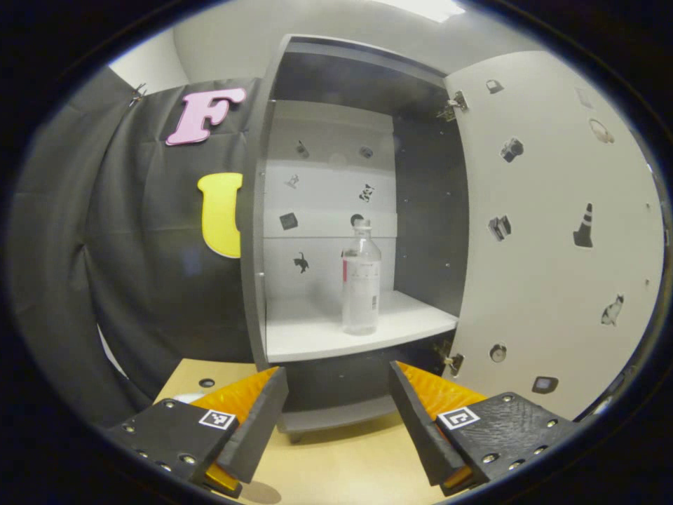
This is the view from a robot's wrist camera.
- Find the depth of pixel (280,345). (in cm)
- I'd estimate 31.1 centimetres.
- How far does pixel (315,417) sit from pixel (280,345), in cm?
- The distance is about 21.4 centimetres.
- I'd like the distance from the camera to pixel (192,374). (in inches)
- 22.0 inches from the camera.
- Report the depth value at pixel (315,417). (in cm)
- Its depth is about 32.8 centimetres.
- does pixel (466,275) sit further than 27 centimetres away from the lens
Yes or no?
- yes
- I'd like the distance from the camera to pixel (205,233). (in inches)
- The camera is 24.7 inches from pixel (205,233).
